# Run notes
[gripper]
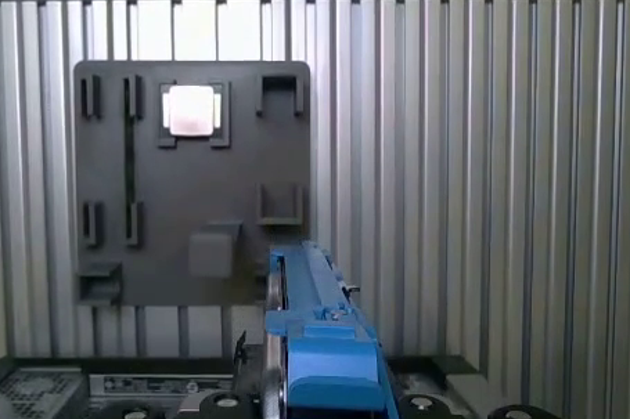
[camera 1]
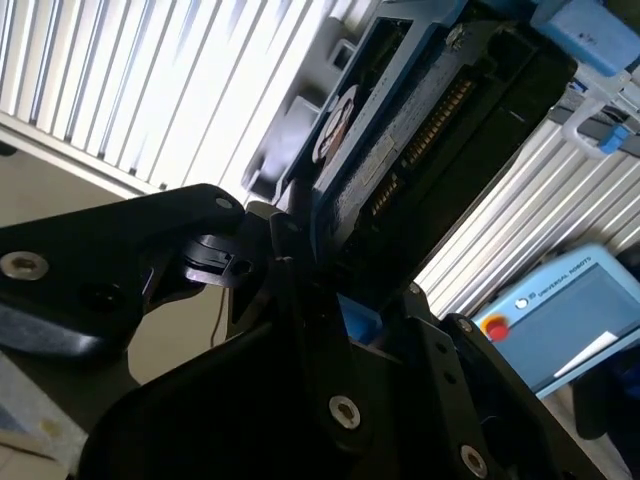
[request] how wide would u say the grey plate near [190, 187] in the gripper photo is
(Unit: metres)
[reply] 0.207 m
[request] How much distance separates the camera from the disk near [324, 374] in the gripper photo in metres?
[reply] 0.113 m
